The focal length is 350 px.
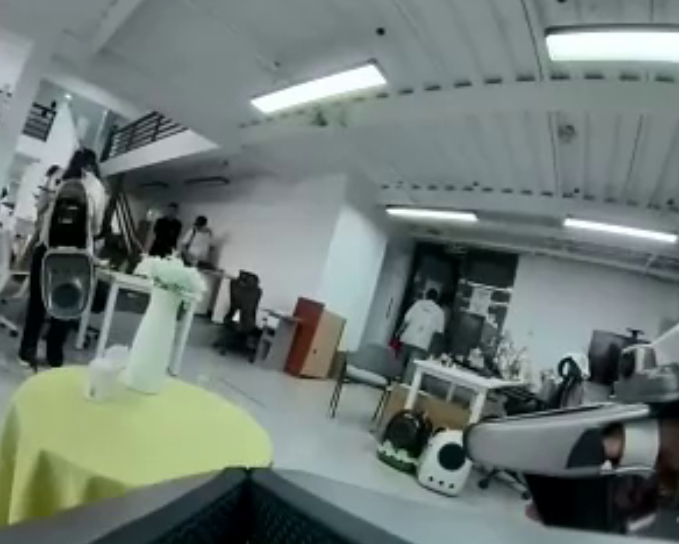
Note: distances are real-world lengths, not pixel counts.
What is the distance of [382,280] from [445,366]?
2944 millimetres

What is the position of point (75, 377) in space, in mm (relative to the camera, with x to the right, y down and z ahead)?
(-530, 214, 560)

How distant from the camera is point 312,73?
2.89 metres

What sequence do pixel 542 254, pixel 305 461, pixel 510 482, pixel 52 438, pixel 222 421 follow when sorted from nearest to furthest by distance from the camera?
pixel 52 438 → pixel 222 421 → pixel 305 461 → pixel 510 482 → pixel 542 254

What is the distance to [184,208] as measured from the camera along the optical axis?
222.78 inches

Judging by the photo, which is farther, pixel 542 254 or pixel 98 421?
pixel 542 254

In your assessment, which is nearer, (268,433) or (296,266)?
(268,433)

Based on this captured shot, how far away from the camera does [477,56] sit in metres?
2.31

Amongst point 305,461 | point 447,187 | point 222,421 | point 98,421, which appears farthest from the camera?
point 447,187

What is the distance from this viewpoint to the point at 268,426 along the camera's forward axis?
2.37 metres

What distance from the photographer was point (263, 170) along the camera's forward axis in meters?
5.17

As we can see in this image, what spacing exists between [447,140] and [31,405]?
3.84 meters

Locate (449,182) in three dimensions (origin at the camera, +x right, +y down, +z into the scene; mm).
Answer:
(1393, -1113, 4477)

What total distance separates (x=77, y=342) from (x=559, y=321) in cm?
596.4

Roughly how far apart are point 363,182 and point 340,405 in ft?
9.82

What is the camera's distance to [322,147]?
4.28m

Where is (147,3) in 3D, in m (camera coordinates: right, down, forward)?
(-1.313, -2.127, 2.095)

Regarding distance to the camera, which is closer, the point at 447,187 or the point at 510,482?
the point at 510,482

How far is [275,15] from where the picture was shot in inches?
87.85

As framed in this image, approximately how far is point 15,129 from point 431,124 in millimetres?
3802

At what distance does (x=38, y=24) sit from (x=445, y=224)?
5.49 m

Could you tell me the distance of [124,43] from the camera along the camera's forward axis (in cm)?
255.7

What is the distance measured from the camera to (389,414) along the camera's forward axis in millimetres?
2798
